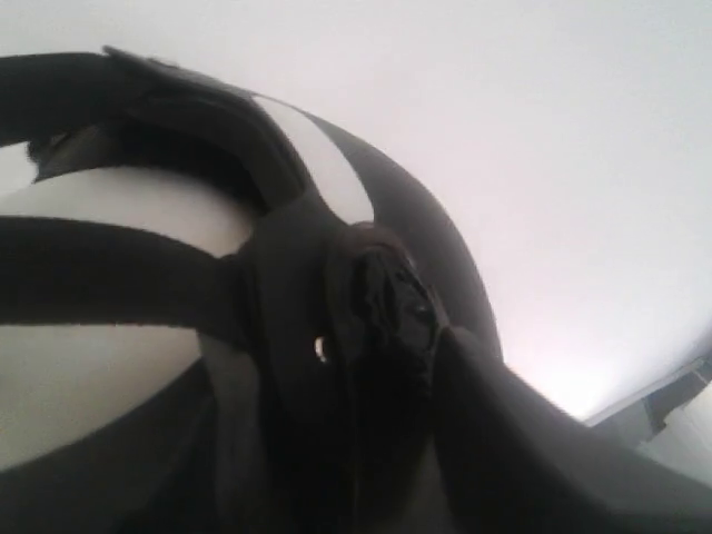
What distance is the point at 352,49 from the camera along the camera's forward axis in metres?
0.618

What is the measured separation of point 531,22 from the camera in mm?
647

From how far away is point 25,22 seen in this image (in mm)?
456

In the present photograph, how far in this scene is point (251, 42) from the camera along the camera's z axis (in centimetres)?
56.9

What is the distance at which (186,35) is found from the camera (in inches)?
20.81

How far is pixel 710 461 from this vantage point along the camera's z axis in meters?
2.996

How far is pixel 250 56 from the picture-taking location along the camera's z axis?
577mm

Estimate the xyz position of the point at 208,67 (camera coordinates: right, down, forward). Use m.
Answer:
(-0.149, -0.178, 0.561)

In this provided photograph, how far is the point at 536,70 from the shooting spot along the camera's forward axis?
2.263ft

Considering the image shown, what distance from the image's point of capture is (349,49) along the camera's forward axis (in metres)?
0.617

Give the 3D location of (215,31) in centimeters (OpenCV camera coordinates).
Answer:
(-13.7, -20.7, 54.2)
